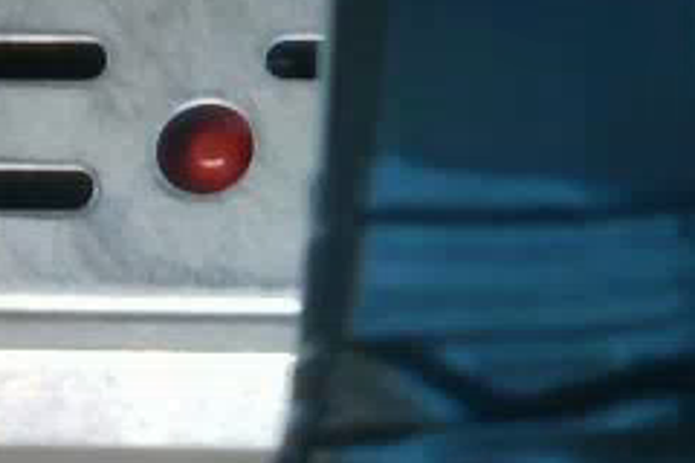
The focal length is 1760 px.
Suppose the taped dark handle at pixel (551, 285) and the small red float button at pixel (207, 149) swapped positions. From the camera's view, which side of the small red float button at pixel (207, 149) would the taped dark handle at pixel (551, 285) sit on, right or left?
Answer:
left
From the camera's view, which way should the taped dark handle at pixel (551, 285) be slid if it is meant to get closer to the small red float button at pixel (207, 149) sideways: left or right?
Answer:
left
